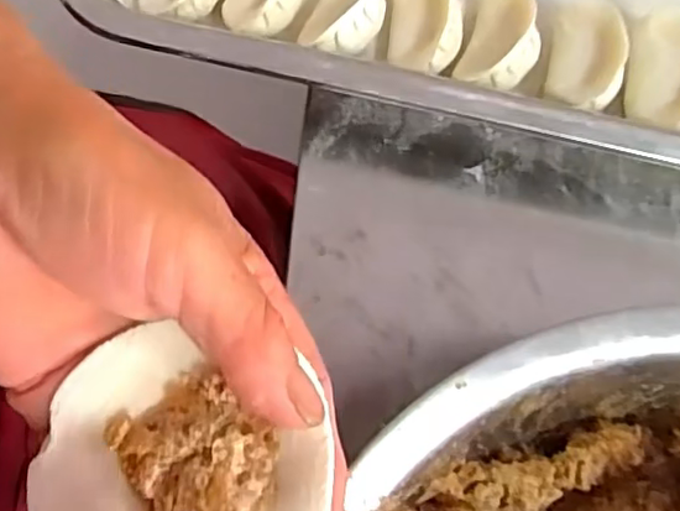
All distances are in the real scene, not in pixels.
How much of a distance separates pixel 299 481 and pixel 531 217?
0.620 feet

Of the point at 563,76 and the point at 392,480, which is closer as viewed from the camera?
the point at 392,480

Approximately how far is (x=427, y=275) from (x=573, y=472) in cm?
9.1

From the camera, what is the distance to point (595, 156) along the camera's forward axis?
0.32 meters

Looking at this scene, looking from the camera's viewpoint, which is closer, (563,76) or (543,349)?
(543,349)

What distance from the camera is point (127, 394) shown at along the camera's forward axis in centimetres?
18.5

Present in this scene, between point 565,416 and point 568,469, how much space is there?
0.02m

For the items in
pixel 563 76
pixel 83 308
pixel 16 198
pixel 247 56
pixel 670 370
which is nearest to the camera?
pixel 16 198

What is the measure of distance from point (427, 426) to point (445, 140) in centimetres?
14.4

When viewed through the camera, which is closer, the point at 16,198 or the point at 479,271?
the point at 16,198

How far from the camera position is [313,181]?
1.035 feet

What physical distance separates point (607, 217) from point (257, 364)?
0.682 ft

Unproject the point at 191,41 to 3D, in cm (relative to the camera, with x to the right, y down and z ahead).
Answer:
(-5.6, -8.1, 26.8)

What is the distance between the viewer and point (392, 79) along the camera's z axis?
10.72 inches

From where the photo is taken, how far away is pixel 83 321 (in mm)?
182

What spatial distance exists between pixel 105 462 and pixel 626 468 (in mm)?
186

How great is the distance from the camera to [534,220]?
0.33m

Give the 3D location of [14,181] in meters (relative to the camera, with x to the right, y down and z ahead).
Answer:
(-0.071, -0.016, 0.155)

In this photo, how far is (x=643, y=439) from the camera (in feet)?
0.91

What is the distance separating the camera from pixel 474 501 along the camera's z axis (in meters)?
0.27

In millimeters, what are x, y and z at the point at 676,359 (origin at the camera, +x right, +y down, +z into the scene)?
(101, 31, 234)

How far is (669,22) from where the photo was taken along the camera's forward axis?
0.31m

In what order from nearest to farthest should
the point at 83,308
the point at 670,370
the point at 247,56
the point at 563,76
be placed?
1. the point at 83,308
2. the point at 670,370
3. the point at 247,56
4. the point at 563,76
